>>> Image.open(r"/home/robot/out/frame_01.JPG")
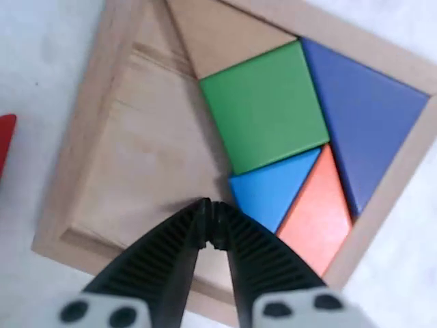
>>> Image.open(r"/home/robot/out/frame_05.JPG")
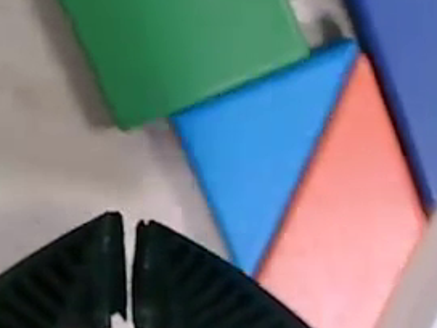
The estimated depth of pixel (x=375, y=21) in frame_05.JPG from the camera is 12 cm.
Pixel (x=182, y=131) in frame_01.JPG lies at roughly 11 cm from the camera.
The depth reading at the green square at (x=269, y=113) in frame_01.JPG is 10 cm.
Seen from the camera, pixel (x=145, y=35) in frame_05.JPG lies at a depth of 12 cm.
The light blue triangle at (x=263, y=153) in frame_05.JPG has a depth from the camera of 13 cm.
